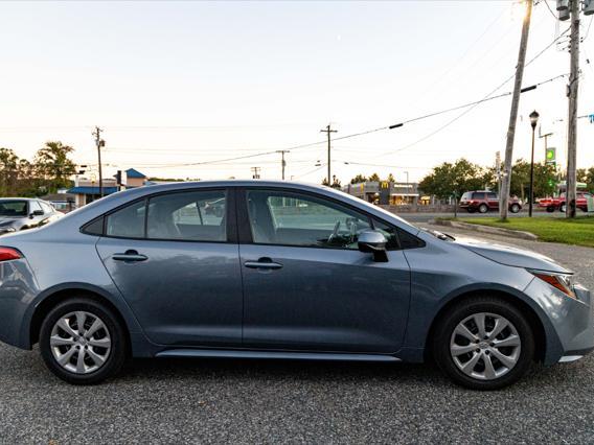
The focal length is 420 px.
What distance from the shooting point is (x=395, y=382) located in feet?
10.6

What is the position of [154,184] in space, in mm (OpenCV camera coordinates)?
(-1222, -326, 3520)

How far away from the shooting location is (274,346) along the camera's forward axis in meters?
3.12

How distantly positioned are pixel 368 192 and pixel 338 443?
249 feet

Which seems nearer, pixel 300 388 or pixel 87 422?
pixel 87 422

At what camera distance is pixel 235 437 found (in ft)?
7.99

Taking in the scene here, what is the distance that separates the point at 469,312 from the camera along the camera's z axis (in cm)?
304

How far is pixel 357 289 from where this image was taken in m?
3.04

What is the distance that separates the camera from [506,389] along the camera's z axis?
10.2 feet

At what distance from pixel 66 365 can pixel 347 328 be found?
2.16 m

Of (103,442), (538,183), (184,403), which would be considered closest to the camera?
(103,442)

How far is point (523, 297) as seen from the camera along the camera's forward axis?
9.95ft

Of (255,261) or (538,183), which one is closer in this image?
(255,261)

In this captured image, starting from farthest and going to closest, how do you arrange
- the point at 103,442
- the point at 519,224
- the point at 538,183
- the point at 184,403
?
the point at 538,183
the point at 519,224
the point at 184,403
the point at 103,442

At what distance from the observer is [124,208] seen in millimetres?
3309

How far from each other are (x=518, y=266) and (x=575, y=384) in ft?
3.39

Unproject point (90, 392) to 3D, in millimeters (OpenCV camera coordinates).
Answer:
(-1530, 1259, 3033)

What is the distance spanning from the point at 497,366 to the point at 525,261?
31.5 inches

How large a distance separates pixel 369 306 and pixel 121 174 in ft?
76.9

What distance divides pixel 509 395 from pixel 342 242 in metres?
1.61

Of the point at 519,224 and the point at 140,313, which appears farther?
the point at 519,224

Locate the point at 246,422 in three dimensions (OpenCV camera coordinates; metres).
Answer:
(-0.32, 1.26, 2.61)

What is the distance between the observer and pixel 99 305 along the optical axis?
3122 mm
